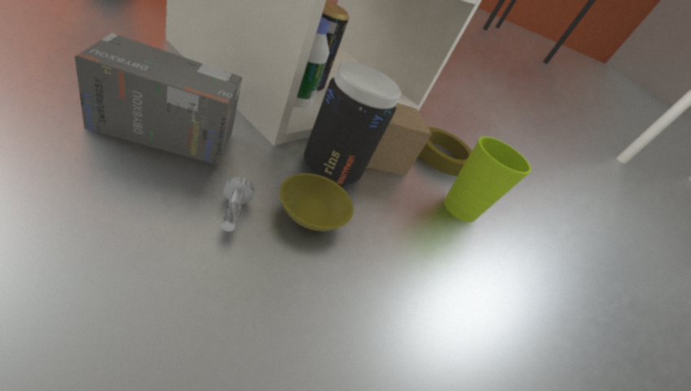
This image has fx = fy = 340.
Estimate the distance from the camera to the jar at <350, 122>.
It's roughly 36.5 cm from the lens.
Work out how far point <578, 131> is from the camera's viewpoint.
About 105.4 cm from the camera.
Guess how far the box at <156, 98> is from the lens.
32.1 cm.
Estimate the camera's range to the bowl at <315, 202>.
38.2 cm or so.
